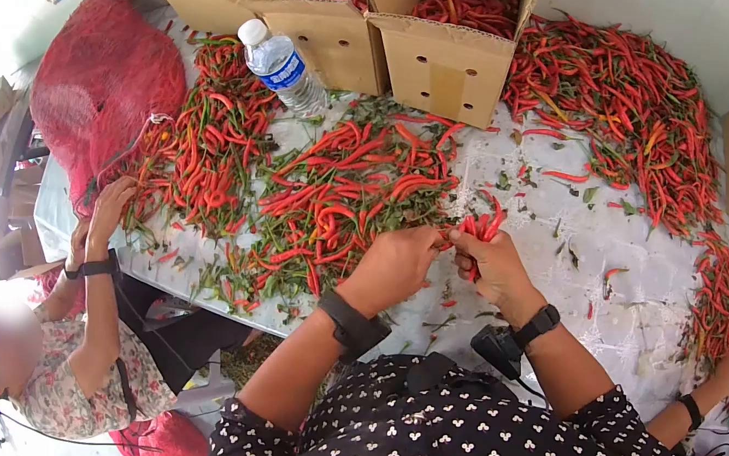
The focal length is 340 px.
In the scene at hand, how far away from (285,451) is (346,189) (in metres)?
0.355

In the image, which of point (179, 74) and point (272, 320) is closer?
point (272, 320)

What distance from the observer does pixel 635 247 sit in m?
0.426

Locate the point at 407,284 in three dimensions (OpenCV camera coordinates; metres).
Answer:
(0.045, 0.060, 0.350)

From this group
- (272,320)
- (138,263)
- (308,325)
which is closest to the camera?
(308,325)

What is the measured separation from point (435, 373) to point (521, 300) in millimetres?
126

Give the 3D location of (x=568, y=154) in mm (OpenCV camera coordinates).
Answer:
(330, -130, 468)

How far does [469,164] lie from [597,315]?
12.33 inches

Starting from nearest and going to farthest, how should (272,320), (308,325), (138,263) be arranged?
(308,325) → (272,320) → (138,263)

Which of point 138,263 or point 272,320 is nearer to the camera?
point 272,320

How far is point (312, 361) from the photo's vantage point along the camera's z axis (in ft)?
1.029

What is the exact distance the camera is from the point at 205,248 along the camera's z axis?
1.716ft

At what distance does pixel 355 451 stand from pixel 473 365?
0.292m

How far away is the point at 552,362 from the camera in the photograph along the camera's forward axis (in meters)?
0.308

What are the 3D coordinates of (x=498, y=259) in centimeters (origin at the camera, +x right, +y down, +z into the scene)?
(15.2, 3.3, 35.9)

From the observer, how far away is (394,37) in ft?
1.093

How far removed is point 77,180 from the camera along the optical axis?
0.585 meters

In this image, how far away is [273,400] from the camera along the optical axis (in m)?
0.288

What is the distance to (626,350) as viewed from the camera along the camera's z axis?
1.310 ft

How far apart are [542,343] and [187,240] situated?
0.560m

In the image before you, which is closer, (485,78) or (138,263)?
(485,78)

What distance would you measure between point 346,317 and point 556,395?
0.253 meters

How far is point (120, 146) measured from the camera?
0.575 meters
